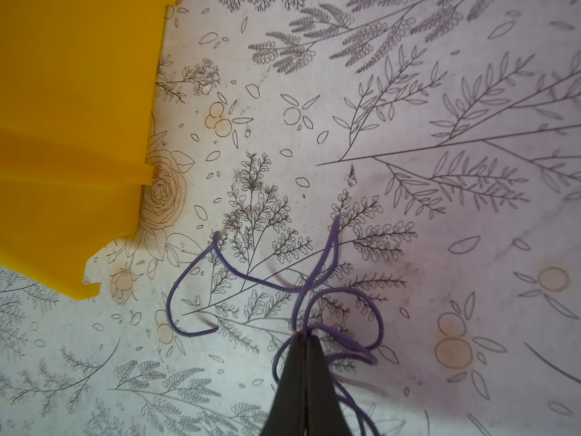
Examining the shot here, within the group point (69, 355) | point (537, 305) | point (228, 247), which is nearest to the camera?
point (537, 305)

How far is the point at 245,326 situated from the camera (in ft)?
0.401

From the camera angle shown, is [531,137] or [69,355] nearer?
[531,137]

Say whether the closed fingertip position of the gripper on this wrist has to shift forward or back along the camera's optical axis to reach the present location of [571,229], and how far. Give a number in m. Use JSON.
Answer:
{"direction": "back", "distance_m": 0.017}

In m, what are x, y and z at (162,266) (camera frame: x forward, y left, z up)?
(0.140, 0.070, -0.025)

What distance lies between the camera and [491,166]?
0.284 feet

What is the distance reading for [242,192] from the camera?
0.401 feet

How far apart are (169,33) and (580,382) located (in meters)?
0.230

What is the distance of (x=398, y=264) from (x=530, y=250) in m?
0.045

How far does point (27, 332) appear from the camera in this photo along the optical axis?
0.179 meters

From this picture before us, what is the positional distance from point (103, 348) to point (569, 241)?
0.760ft

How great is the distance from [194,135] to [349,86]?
8.2cm

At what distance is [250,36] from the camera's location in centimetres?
12.0

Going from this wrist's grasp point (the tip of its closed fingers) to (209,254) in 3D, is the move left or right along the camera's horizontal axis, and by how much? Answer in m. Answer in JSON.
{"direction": "left", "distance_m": 0.048}

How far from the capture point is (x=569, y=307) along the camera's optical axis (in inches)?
3.12

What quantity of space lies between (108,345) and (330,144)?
168mm

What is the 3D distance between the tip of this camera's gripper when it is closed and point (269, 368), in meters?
0.033

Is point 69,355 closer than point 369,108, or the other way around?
point 369,108

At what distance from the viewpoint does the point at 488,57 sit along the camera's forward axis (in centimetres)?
8.7

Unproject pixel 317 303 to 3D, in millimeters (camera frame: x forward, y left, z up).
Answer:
(110, -12, -36)

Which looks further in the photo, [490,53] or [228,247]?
[228,247]

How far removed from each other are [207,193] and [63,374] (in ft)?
0.494

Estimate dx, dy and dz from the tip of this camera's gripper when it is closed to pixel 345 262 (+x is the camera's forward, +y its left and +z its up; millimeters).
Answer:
(10, -17, 31)

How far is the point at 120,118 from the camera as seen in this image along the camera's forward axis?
0.122m

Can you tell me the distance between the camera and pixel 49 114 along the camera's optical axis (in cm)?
9.4

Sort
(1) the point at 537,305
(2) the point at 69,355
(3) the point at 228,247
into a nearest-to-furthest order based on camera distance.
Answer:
(1) the point at 537,305 → (3) the point at 228,247 → (2) the point at 69,355

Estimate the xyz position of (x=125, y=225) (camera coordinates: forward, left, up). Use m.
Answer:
(0.135, 0.087, -0.004)
